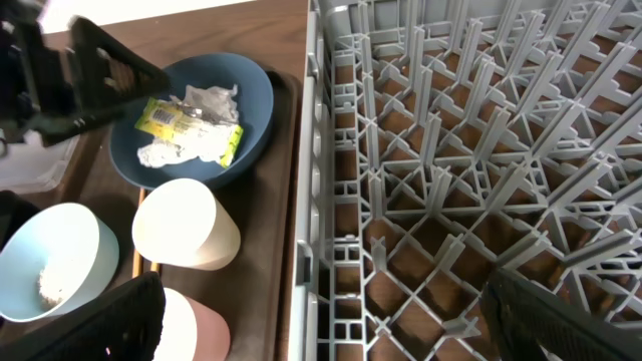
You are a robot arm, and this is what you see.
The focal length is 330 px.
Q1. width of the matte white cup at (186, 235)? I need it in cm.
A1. Approximately 9.2 centimetres

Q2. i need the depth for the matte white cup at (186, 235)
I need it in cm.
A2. Approximately 26.8 centimetres

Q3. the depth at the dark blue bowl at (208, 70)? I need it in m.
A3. Approximately 0.419 metres

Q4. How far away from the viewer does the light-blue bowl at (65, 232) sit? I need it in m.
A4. Approximately 0.363 metres

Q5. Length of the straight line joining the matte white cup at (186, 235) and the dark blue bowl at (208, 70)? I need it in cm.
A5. Approximately 24.2 centimetres

